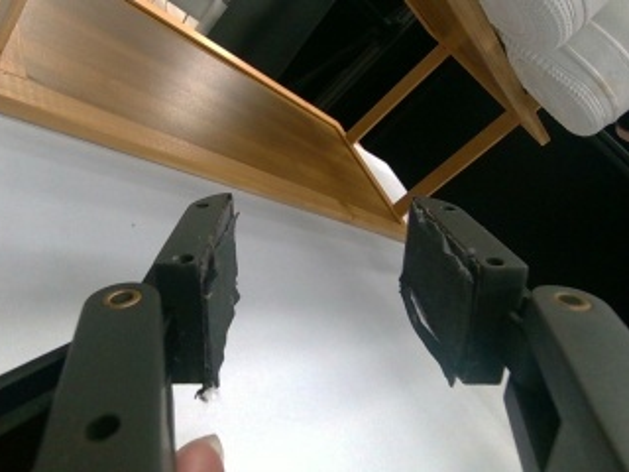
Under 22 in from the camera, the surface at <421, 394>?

Yes

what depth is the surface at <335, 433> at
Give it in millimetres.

Approximately 219 mm

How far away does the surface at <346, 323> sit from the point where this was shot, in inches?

Approximately 11.8 in

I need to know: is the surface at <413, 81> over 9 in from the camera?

Yes

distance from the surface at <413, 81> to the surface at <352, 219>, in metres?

Approximately 0.265 m

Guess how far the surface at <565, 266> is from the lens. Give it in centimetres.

Approximately 116.9 cm

